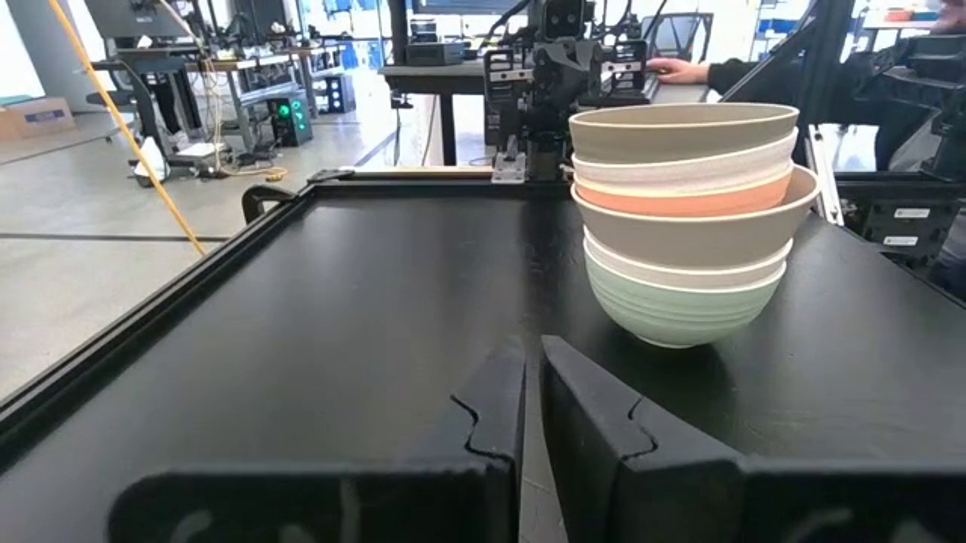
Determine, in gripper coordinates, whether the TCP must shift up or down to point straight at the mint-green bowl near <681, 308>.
down
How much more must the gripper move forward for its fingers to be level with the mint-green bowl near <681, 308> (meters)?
0.201
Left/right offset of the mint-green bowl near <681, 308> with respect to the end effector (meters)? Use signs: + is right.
0.118
